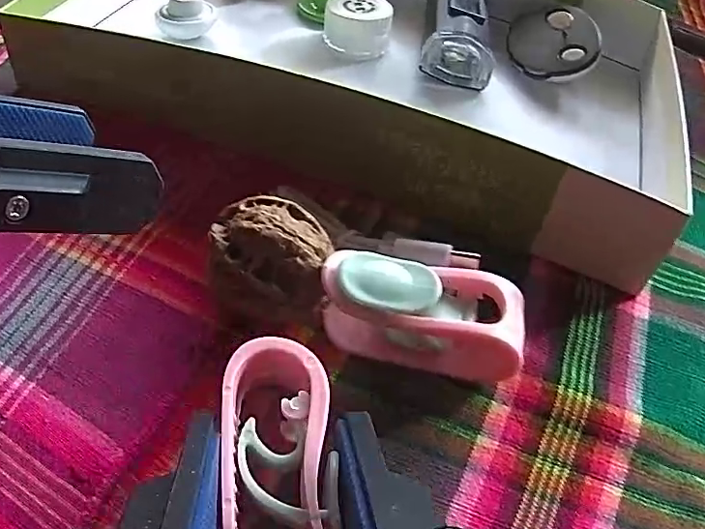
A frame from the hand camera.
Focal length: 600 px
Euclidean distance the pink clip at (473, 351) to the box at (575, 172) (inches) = 2.1
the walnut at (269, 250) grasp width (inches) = 1.0
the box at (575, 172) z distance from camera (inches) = 5.3
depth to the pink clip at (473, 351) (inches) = 4.9
